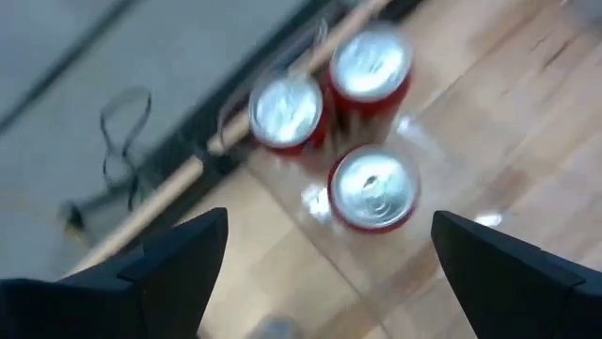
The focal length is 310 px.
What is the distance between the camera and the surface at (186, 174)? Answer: about 34.7 centimeters
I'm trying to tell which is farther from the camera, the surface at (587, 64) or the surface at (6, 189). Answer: the surface at (6, 189)
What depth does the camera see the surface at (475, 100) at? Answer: about 32.4 centimeters
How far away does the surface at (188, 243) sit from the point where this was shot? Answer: about 7.7 centimeters
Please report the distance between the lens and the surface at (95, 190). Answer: about 127.0 centimeters
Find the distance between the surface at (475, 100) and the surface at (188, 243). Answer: about 34.0 centimeters
